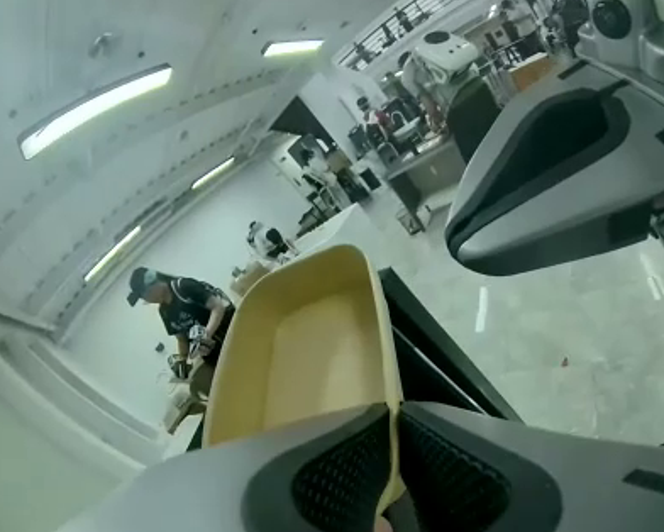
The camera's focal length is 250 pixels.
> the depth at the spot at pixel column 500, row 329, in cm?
About 115.8 centimetres.
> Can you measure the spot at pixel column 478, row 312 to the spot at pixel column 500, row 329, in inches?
About 8.1 inches.
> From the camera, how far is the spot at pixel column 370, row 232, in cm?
About 315.7 centimetres.
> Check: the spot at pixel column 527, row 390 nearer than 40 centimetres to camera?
No.
